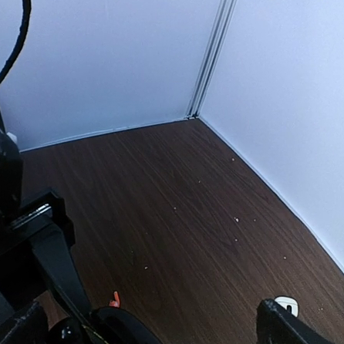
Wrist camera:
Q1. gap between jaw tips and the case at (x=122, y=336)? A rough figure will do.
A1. Roughly 2 cm.

